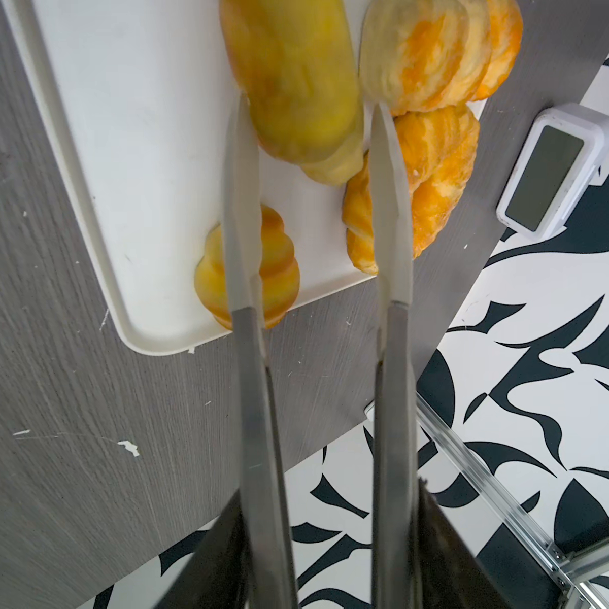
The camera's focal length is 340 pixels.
If the image were rotated a full 360 degrees, which side would the white tray @ (x=126, y=66) be on, right or left?
1: left
2: right

1

Does a rightward nudge carry the white tray @ (x=126, y=66) away from the centre or toward the centre of the image?
1: toward the centre
2: away from the centre

1

